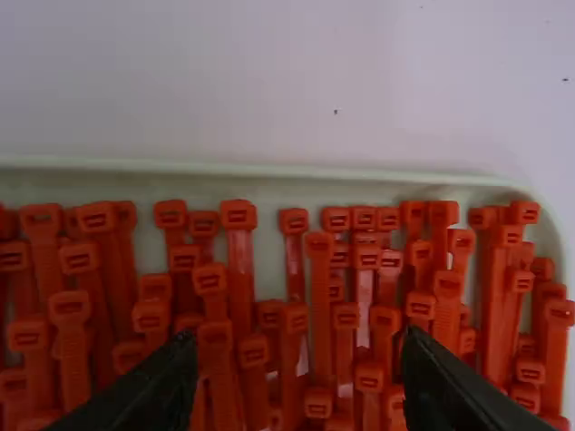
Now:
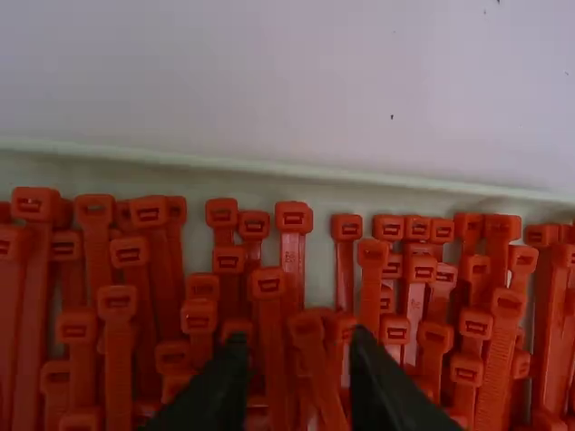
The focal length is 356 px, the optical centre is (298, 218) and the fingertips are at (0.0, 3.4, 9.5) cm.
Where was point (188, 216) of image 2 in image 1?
[138, 219]
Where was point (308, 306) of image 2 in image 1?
[259, 298]
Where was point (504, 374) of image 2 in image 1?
[449, 350]
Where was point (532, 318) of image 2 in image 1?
[477, 296]
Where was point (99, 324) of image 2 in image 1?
[52, 330]
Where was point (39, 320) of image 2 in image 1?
out of view
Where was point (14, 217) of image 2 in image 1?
out of view
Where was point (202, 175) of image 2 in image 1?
[149, 179]
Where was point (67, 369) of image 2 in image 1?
[24, 376]
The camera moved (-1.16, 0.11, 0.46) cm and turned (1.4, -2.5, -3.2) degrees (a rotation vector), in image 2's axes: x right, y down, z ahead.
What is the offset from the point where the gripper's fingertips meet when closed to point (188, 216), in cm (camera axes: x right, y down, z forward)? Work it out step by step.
Match in image 1: (138, 219)
Lens distortion: small
Corrected for the turn = (138, 219) rotated by (-1.4, 2.5, 3.2) degrees = (156, 219)
Disparity in x = 156 - 188 = -32 px
Pixels from centre = 156 - 298 = -142 px
Depth = (focal length × move right - pixels from centre × move ahead) / disparity = (356 × (-1.16) - (-142) × 0.46) / (-32) = (-412.96 - (-65.32)) / (-32) = -347.64 / (-32) = 10.9 cm
Right of the camera = (x - centre x) × depth / focal length = (188 - 298) × 10.9 / 356 = -3.4 cm
Down from the camera = (y - centre y) × depth / focal length = (216 - 218) × 10.9 / 356 = -0.1 cm
Offset = (right, down, depth) - fingertips = (-3.4, -0.1, 10.9) - (0.0, 3.4, 9.5) = (-3.4, -3.5, 1.4) cm
Between the fingers? no
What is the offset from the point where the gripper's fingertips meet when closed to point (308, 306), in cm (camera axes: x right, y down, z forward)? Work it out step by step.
Match in image 1: (259, 298)
Lens distortion: small
Corrected for the turn = (259, 298) rotated by (-1.4, 2.5, 3.2) degrees = (270, 305)
Disparity in x = 270 - 308 = -38 px
Pixels from centre = 270 - 298 = -28 px
Depth = (focal length × move right - pixels from centre × move ahead) / disparity = (356 × (-1.16) - (-28) × 0.46) / (-38) = (-412.96 - (-12.88)) / (-38) = -400.08 / (-38) = 10.5 cm
Right of the camera = (x - centre x) × depth / focal length = (308 - 298) × 10.5 / 356 = 0.3 cm
Down from the camera = (y - centre y) × depth / focal length = (306 - 218) × 10.5 / 356 = 2.6 cm
Offset = (right, down, depth) - fingertips = (0.3, 2.6, 10.5) - (0.0, 3.4, 9.5) = (0.3, -0.8, 1.0) cm
Between the fingers? maybe
